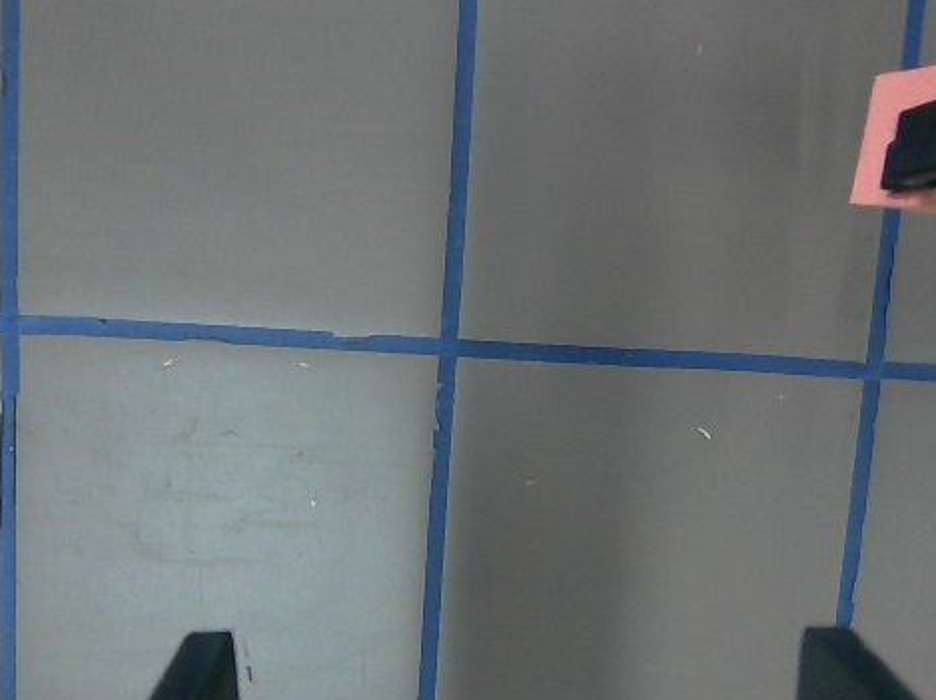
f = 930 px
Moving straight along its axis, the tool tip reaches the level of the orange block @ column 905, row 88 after 0.281 m.
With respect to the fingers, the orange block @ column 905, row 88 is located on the right.
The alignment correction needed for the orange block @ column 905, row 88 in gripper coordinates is 0.180 m right and 0.129 m up.
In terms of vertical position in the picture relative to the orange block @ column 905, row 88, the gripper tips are further down.
